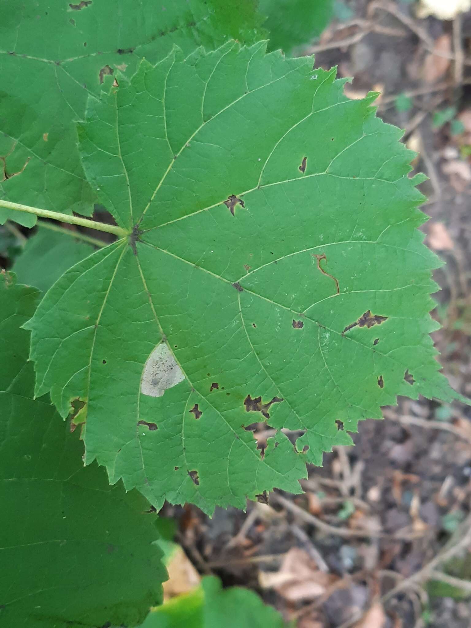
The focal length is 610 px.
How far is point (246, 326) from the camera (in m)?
0.176
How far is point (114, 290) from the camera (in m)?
0.175
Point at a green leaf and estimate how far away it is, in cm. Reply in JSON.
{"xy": [48, 258], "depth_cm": 23.8}
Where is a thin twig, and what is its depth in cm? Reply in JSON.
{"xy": [338, 530], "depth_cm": 32.1}
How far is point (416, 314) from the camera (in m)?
0.178
